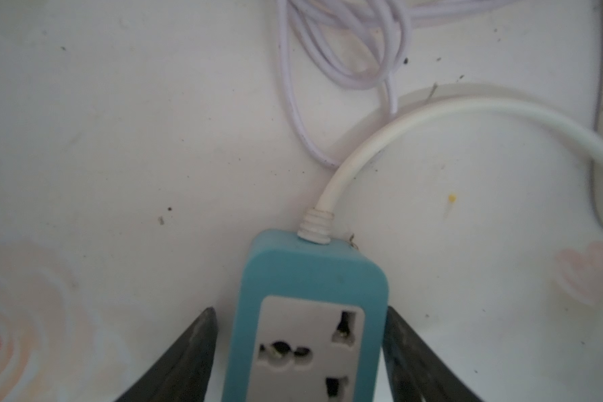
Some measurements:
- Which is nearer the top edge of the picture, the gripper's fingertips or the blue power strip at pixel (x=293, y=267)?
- the blue power strip at pixel (x=293, y=267)
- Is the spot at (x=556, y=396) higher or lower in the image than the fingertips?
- lower
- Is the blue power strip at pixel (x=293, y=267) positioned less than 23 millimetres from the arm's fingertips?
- no
